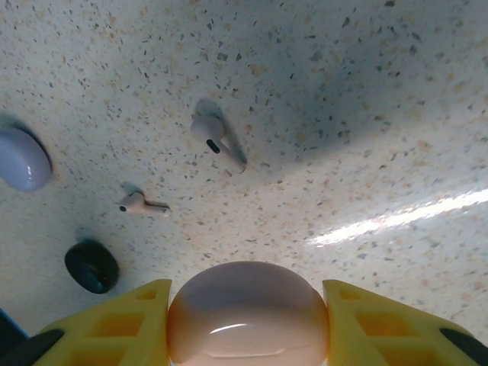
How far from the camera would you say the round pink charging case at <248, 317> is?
7.5 cm

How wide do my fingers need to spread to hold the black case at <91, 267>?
4.6 cm

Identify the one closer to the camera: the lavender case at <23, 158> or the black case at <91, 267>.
the lavender case

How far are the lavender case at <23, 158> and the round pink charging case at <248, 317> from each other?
20.7 cm

